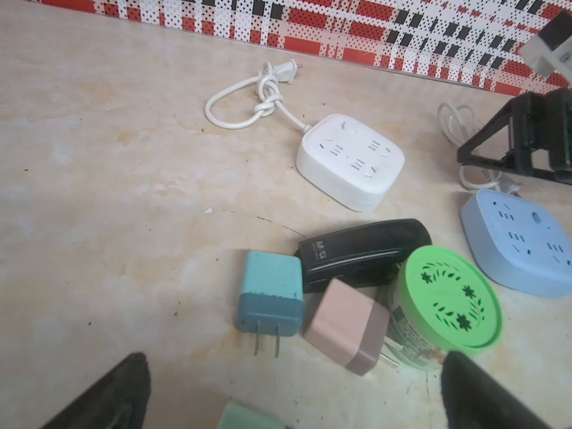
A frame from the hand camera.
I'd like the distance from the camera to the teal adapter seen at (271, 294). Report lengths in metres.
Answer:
0.193 metres.
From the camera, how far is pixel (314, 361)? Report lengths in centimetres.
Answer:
20.3 centimetres.
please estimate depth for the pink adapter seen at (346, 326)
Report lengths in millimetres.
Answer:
193 millimetres.
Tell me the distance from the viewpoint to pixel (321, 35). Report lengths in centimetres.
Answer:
52.7 centimetres.
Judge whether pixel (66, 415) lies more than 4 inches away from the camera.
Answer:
Nope.
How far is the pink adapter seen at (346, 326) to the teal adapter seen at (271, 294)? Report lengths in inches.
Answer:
2.0 inches.
